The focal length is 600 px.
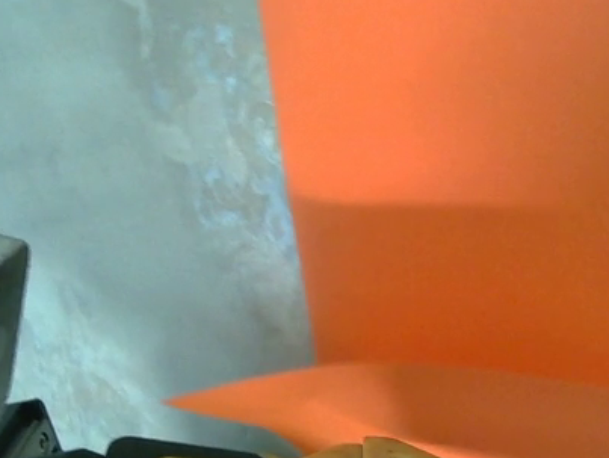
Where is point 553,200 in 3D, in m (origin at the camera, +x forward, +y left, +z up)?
(0.085, -0.037, 0.004)

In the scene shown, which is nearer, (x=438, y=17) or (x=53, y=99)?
(x=438, y=17)

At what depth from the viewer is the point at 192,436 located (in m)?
0.20

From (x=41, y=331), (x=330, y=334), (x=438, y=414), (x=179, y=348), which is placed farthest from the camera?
(x=41, y=331)

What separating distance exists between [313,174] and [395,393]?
0.05 m

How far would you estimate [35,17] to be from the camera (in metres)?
0.20

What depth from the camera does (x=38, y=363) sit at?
31.6cm

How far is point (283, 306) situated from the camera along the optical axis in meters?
0.14

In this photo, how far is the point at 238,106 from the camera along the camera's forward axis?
135 mm

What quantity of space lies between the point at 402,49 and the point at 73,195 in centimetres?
15.5

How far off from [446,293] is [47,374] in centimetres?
26.5

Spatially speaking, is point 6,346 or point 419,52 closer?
point 419,52

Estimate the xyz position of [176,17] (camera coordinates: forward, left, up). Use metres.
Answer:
(0.143, 0.029, 0.049)

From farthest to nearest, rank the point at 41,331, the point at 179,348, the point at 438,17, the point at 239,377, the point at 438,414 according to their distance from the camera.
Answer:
the point at 41,331
the point at 179,348
the point at 239,377
the point at 438,414
the point at 438,17

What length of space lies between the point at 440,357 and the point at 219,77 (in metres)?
0.08

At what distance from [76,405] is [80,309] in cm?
7.1

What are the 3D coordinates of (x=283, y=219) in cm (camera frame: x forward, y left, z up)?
(13.4, 0.4, 0.2)

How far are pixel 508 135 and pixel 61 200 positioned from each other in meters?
0.18

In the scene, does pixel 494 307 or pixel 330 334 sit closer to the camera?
pixel 494 307

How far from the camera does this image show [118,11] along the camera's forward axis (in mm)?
161

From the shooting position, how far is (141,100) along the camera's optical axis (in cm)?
16.5

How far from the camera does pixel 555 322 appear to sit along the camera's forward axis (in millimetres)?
89

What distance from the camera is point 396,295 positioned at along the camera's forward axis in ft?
0.37
